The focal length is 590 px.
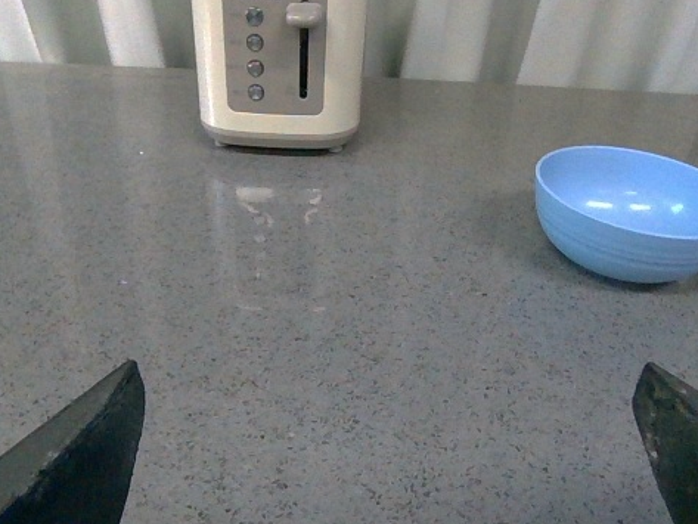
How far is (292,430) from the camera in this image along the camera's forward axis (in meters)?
0.27

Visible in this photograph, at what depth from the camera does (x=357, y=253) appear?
1.348ft

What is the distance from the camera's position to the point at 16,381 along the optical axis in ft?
0.95

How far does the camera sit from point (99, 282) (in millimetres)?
365

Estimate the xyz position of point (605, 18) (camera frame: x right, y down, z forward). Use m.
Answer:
(0.327, -0.311, 0.756)

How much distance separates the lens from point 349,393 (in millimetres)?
295

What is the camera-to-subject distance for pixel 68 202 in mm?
454

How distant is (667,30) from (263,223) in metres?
0.63

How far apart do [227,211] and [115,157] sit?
15.6cm

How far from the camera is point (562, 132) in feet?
2.16

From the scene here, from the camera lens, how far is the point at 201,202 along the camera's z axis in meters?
0.47

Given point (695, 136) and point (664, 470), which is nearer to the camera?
point (664, 470)

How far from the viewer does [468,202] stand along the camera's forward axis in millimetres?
487

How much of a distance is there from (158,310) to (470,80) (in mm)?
597

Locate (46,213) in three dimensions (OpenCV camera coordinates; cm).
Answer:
(-23.1, -3.7, 43.9)

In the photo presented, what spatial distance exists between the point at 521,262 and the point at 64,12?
2.266 feet

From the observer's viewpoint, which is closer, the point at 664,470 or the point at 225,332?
the point at 664,470

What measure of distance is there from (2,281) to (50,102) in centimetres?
37.1

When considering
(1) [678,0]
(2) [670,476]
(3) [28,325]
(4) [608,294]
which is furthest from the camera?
(1) [678,0]

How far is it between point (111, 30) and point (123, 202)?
412 millimetres

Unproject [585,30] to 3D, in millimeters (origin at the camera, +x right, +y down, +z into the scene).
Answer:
(301, -296, 756)

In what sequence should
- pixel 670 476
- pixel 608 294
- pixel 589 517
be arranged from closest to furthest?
pixel 670 476
pixel 589 517
pixel 608 294

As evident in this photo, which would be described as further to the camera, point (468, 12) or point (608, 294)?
point (468, 12)
